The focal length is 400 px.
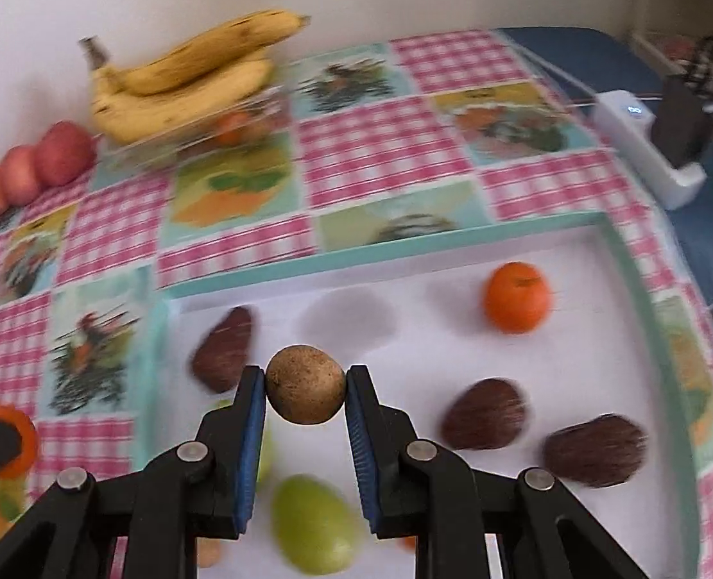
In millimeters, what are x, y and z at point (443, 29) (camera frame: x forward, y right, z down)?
(385, 114, -303)

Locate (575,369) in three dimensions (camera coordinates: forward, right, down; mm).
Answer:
(193, 123, 44)

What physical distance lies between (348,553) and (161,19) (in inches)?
19.24

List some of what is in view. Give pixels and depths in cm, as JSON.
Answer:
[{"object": "tray", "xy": [624, 253], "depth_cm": 19.5}, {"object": "empty hollow", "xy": [351, 320], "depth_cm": 22.7}, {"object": "small brown fruit", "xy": [306, 383], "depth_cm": 10.5}]

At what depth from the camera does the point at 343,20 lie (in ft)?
1.191

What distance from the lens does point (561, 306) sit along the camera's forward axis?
211 mm

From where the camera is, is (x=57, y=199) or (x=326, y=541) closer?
(x=326, y=541)

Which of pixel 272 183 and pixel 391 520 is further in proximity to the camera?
pixel 272 183

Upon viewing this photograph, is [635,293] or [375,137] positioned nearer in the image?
[635,293]

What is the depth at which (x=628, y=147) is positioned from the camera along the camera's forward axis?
0.252m

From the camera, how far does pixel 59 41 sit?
11.44 inches

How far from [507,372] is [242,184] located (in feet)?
0.763

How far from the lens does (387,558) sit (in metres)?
0.160

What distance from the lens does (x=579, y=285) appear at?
0.216 m

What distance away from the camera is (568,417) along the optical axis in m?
0.181

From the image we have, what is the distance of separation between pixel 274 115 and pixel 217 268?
15.2cm

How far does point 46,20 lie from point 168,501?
509mm

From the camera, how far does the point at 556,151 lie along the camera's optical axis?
0.262m
